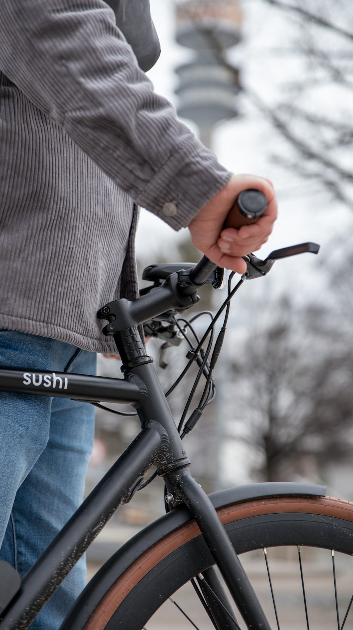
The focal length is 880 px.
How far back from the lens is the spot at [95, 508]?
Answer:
I'd estimate 126 cm.
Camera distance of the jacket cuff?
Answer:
Depth: 116 cm.
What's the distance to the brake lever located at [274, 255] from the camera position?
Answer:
Looks like 130 cm.
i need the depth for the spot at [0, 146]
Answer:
I'd estimate 129 cm.
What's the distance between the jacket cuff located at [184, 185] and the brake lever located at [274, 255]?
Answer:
Straight line: 21 cm.
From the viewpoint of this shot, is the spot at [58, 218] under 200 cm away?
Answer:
yes
